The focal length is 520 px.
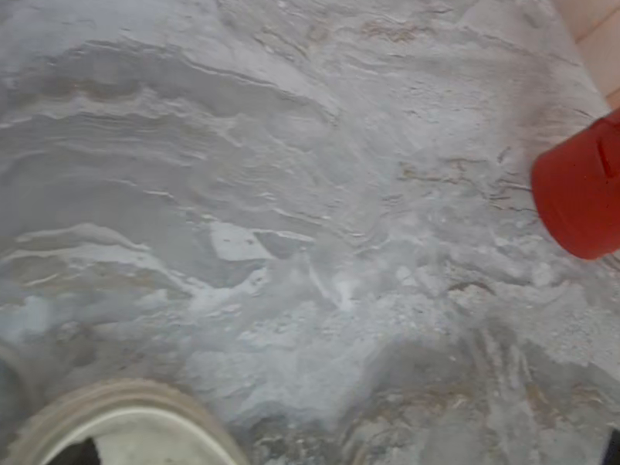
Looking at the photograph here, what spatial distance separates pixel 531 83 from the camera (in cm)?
44.2

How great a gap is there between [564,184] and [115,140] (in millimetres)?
306

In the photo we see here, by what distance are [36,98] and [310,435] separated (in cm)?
21.1

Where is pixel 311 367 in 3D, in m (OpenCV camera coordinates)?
(0.002, 0.065, 0.286)

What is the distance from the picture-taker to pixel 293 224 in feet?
1.005

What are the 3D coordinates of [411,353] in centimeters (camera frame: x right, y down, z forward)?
(6.1, 6.5, 31.2)

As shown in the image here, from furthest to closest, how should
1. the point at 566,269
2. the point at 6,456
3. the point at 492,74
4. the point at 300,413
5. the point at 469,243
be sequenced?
the point at 492,74, the point at 566,269, the point at 469,243, the point at 300,413, the point at 6,456

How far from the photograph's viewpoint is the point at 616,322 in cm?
39.1

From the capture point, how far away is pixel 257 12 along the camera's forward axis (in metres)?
0.342

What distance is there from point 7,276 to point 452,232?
25.5 cm

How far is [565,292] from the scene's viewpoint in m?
0.378

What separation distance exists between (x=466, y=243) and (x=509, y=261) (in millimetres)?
37

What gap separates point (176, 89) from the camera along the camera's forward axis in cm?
30.2

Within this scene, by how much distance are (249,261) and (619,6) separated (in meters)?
0.498

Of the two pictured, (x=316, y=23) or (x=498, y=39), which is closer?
(x=316, y=23)

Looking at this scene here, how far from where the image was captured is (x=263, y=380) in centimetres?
27.5

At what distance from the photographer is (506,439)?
1.054 feet

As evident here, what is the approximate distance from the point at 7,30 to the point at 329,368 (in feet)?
0.779

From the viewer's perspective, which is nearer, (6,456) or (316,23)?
(6,456)

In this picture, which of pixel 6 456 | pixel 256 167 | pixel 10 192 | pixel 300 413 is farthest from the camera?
pixel 256 167

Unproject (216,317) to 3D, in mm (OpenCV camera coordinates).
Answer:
(-46, 38, 275)

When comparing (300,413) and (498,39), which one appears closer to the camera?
(300,413)

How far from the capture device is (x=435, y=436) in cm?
30.3
